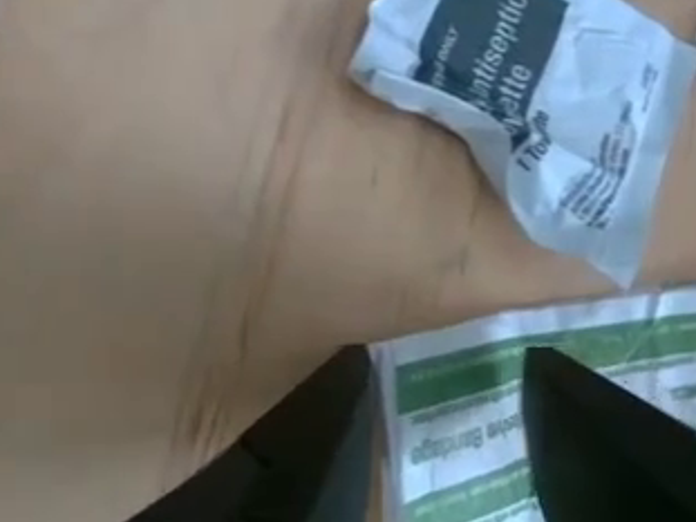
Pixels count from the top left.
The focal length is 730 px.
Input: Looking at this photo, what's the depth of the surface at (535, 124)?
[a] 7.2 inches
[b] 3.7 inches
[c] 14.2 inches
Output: b
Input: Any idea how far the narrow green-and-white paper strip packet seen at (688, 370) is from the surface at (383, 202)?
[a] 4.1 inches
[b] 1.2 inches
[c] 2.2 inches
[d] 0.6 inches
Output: c
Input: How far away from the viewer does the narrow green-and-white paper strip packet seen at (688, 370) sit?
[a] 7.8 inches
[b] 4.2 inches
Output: b
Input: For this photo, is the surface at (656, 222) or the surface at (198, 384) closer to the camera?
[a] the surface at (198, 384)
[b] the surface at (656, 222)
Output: a
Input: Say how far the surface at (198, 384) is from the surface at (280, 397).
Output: 0.4 inches
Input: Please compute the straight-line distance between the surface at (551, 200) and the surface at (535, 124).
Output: 0.4 inches
